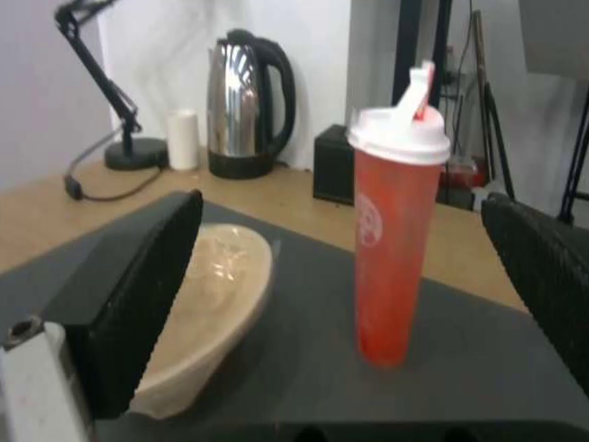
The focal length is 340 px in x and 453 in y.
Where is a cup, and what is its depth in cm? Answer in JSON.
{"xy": [182, 141], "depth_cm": 74.8}
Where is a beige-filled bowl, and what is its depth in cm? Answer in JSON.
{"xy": [220, 300], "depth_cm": 37.3}
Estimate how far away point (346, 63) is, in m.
0.716
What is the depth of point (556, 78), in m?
2.399
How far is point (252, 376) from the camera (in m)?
0.330
